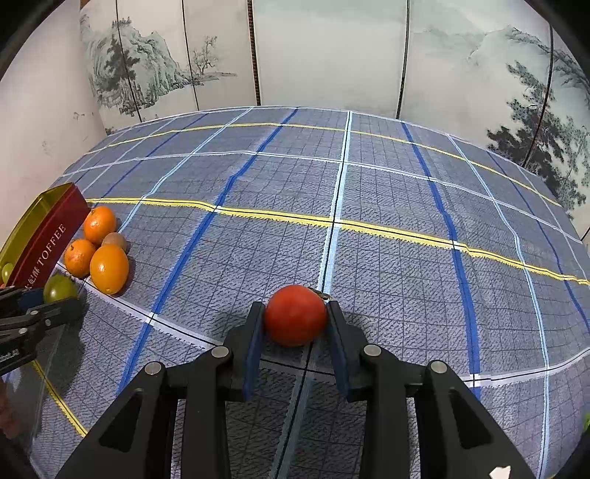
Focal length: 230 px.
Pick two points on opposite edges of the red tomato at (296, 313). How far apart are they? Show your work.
Real span: about 3.2 cm
Edges: (292, 347), (300, 284)
Span in the image = sqrt((300 - 292)^2 + (347 - 284)^2) = 64 px
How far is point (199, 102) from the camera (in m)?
0.899
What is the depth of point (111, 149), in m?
0.378
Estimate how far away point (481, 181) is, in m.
0.225
